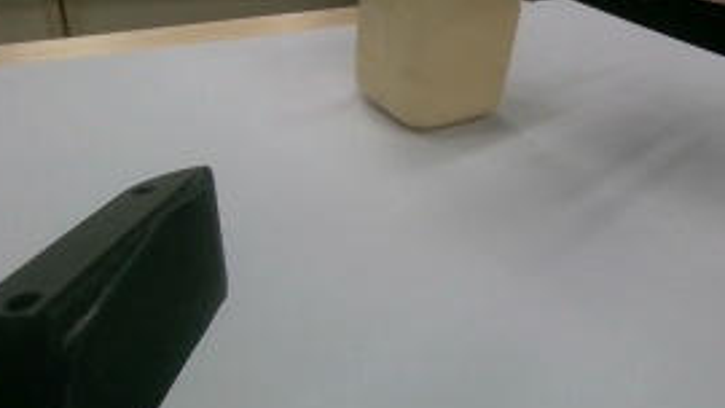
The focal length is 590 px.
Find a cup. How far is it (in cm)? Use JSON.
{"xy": [439, 28], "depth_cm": 33.1}
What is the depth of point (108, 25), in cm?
142.5
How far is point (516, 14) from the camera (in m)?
0.363
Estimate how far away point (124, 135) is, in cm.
31.9
